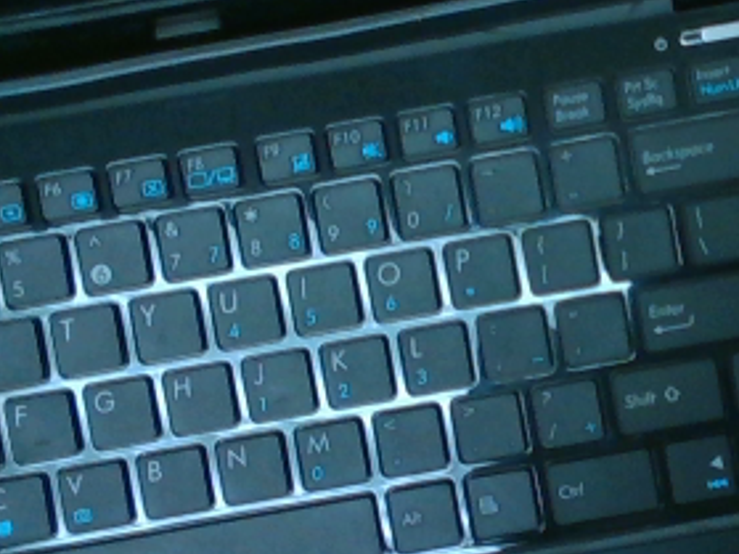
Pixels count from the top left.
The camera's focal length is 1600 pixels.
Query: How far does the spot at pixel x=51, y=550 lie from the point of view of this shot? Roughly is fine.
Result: 39 cm
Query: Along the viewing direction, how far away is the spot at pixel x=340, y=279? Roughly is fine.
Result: 39 cm
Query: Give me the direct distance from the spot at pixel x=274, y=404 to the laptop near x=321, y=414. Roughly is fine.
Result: 1 cm
